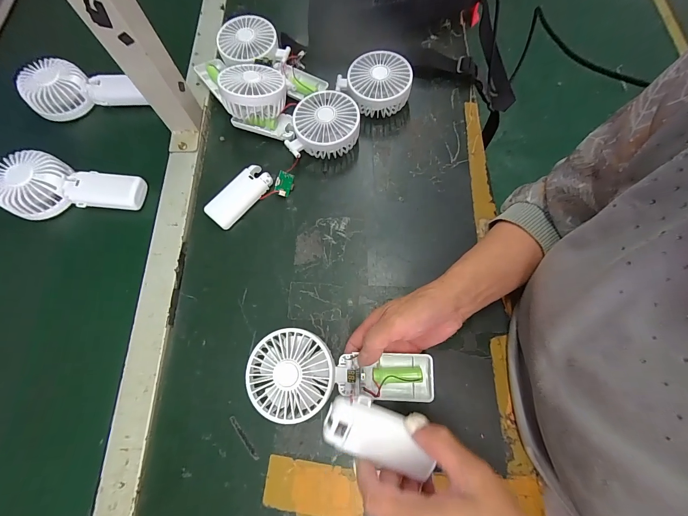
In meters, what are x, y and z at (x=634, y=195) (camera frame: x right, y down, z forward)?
(0.206, -0.044, 0.221)

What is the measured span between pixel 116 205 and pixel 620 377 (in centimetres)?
54.7

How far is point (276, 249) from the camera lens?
1.305 ft

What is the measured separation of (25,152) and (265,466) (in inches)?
19.53

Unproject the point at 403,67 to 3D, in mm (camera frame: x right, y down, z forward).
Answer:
(80, -256, 418)

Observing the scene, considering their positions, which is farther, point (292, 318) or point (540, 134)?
point (540, 134)

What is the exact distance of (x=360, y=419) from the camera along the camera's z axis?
9.90 inches

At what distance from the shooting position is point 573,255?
0.868 feet

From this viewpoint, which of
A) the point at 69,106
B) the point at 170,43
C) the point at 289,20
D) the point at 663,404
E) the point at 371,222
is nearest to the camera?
the point at 663,404

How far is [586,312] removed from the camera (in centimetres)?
23.8

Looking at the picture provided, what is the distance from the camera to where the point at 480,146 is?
0.423 meters

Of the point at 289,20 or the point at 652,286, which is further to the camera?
the point at 289,20

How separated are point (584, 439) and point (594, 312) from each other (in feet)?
0.307

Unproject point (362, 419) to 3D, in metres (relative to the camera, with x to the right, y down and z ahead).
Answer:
(0.015, 0.131, 0.251)

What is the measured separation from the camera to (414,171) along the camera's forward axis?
0.419 meters

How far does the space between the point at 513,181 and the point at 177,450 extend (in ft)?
4.038

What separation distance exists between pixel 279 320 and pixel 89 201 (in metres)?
0.297

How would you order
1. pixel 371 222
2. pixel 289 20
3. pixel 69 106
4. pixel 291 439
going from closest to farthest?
pixel 291 439, pixel 371 222, pixel 69 106, pixel 289 20

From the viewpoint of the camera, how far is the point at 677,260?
192 millimetres

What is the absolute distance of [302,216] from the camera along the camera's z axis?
16.10 inches

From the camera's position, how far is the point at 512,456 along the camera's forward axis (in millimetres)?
312

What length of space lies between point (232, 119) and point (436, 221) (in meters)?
0.315

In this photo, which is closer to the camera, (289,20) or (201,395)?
(201,395)
